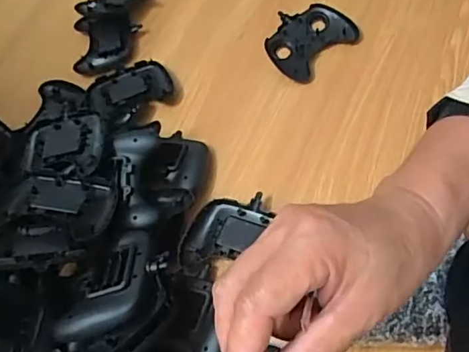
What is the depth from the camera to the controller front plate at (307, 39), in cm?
75.2
